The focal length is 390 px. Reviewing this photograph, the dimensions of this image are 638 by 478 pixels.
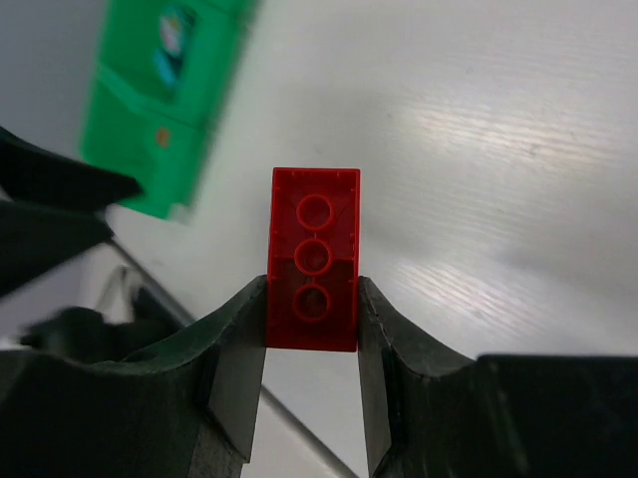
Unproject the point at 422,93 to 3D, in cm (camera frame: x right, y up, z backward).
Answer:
(6.8, 10.3, -27.7)

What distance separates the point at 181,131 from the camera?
1.412 feet

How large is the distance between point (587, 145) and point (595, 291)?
0.264ft

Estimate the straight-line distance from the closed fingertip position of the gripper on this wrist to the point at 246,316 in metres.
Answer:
0.05

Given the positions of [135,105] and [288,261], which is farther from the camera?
[135,105]

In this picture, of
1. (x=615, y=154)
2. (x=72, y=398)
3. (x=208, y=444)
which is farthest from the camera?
(x=615, y=154)

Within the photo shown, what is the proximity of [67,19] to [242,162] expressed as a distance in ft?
1.34

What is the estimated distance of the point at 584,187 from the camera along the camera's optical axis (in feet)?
0.71

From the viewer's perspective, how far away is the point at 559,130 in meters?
0.22

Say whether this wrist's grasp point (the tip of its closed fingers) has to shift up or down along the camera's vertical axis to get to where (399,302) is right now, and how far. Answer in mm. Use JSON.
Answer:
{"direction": "down", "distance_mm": 30}

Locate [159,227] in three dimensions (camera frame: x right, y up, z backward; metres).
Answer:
(-0.222, 0.013, -0.517)

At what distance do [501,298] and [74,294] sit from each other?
2.449 ft

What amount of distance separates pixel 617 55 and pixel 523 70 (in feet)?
0.15

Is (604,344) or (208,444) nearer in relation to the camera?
(208,444)

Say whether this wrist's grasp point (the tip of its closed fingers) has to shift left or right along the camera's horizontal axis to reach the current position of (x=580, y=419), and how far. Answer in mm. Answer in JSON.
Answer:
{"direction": "right", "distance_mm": 25}

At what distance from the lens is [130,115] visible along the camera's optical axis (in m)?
0.54

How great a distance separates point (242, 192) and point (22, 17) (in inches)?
17.04

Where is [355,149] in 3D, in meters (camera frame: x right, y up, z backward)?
(0.023, 0.070, -0.314)

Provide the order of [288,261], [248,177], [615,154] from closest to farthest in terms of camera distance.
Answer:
1. [288,261]
2. [615,154]
3. [248,177]

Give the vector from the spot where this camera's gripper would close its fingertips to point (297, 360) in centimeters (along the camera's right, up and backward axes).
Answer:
(-2.2, -9.5, -20.7)

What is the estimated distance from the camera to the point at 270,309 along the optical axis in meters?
0.14

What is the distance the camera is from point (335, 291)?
0.447ft

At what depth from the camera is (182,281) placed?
1.578 ft

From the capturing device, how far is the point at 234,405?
0.09m

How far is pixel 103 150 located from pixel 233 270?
28.1 cm

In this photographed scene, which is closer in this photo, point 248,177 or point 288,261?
point 288,261

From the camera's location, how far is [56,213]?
0.591 ft
